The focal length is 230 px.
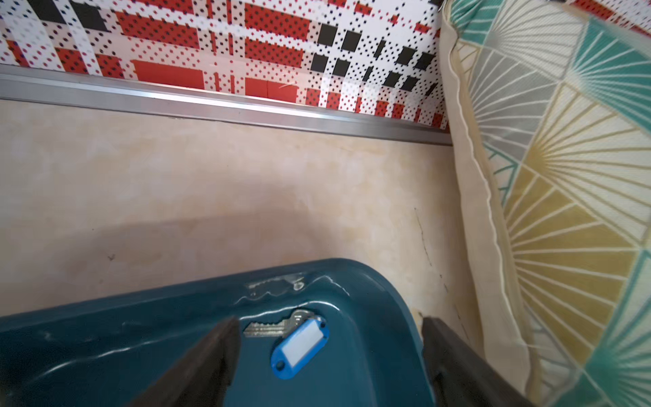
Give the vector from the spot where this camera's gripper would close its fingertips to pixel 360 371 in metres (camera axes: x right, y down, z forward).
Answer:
(0.024, 0.071, 0.079)

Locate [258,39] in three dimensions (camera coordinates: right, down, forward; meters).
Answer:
(-0.079, -0.170, 0.256)

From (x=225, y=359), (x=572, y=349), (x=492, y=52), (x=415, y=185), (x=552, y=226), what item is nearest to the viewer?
(x=225, y=359)

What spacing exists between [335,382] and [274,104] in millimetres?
287

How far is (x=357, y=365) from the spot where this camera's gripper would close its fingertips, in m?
0.108

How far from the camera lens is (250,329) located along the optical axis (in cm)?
16.8

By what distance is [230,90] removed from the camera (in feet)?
0.969

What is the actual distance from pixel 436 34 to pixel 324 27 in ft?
0.463

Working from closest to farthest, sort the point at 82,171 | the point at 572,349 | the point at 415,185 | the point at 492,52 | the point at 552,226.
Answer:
the point at 572,349, the point at 552,226, the point at 82,171, the point at 492,52, the point at 415,185

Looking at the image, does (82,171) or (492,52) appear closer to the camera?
(82,171)

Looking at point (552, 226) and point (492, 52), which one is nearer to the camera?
point (552, 226)

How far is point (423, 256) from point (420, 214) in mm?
48

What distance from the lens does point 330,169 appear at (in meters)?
0.264

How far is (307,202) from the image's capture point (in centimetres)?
23.5

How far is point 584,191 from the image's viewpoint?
0.148 meters

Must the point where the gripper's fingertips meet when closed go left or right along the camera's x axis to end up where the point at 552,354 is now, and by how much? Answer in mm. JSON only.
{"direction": "right", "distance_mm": 132}

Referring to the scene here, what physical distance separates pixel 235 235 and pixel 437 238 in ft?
0.718

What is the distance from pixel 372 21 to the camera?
0.258 m

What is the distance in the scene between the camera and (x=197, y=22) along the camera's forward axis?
23.2 centimetres

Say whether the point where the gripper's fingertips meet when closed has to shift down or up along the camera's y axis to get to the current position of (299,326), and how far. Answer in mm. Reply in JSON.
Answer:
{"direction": "down", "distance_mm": 39}

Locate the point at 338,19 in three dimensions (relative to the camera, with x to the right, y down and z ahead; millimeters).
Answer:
(11, -187, 252)

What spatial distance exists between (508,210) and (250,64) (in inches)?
11.88

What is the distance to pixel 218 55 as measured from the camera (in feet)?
0.864

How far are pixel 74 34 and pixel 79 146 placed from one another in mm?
121

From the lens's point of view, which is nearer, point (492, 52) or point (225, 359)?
point (225, 359)

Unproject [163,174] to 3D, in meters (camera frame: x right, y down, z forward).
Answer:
(-0.147, -0.022, 0.203)

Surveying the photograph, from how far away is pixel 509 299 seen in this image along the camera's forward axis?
160 millimetres
